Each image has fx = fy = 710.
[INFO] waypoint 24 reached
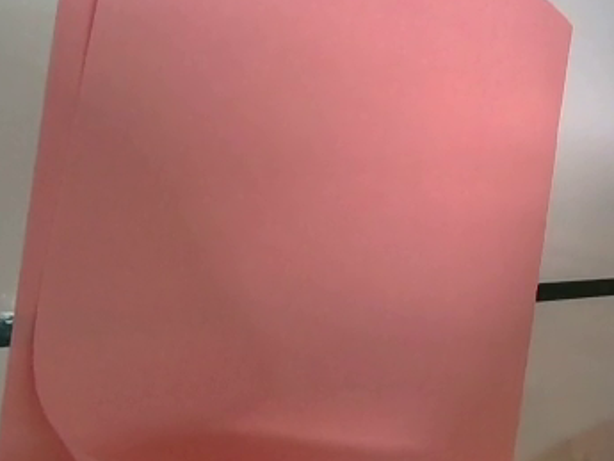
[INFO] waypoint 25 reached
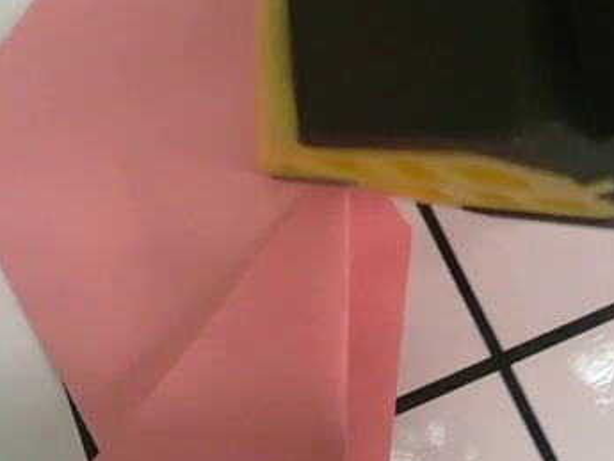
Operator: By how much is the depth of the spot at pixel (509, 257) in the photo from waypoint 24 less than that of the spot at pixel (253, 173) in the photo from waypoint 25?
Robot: 0.051m
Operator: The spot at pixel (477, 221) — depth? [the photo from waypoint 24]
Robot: 0.137m
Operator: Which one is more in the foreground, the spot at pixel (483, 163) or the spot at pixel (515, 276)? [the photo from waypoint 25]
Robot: the spot at pixel (483, 163)
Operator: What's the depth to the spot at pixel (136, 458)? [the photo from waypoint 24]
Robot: 0.104m
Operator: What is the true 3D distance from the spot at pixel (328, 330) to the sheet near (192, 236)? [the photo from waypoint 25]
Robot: 0.043m
